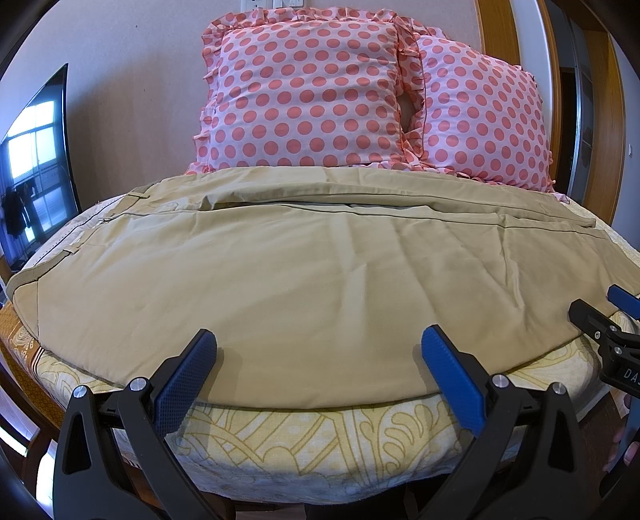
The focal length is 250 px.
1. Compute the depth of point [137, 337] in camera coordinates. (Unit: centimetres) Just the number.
11
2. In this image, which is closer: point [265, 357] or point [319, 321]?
point [265, 357]
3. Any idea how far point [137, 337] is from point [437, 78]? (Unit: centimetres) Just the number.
66
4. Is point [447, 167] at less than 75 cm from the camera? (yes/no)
yes
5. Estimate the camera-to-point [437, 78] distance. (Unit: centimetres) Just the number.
39
